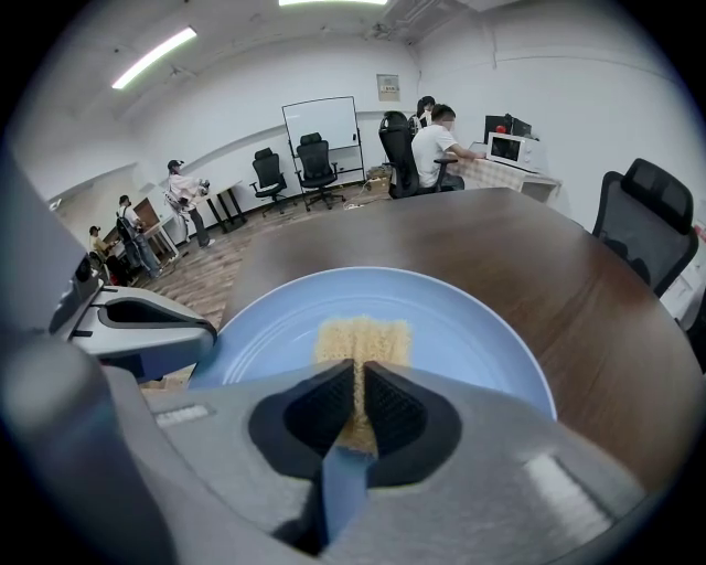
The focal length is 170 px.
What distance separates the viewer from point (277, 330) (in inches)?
5.71

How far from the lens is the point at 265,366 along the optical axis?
0.12m

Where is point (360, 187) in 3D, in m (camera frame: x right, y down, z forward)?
(0.074, -1.959, 3.342)

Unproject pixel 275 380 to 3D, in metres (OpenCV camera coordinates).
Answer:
(-0.038, 0.048, 0.066)

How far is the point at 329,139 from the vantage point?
8.192 feet

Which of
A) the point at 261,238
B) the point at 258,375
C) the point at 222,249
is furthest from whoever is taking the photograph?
the point at 222,249

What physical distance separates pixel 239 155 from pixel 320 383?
395.7cm

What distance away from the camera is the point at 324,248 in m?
0.26

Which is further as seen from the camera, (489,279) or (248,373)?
(489,279)

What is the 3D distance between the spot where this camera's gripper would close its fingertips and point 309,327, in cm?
5.9

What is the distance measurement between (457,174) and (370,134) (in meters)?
2.48

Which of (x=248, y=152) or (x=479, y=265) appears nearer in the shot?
(x=479, y=265)

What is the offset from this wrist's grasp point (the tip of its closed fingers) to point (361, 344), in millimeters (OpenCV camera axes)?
(10, -5, 7)

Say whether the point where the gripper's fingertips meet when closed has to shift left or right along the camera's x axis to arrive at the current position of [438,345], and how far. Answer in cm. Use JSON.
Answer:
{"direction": "right", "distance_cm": 7.3}

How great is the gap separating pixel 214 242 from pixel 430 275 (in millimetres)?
3646

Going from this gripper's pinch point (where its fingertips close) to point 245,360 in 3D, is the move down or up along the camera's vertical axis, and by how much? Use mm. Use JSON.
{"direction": "down", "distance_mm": 20}

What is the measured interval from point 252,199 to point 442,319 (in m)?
3.95

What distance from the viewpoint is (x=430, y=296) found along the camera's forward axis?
0.13 meters

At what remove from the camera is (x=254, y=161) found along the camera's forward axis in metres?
2.41

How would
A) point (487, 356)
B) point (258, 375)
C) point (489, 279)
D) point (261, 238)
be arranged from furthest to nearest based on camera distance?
point (261, 238) > point (489, 279) > point (258, 375) > point (487, 356)

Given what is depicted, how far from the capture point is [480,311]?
4.15 inches

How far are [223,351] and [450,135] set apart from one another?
1923 mm

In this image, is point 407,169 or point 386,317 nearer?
point 386,317

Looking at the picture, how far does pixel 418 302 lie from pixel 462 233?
0.18 metres

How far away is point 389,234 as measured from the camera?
0.858 feet

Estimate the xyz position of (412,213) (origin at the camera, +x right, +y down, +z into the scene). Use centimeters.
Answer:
(10.9, -12.7, 31.0)

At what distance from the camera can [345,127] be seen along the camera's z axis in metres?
2.43
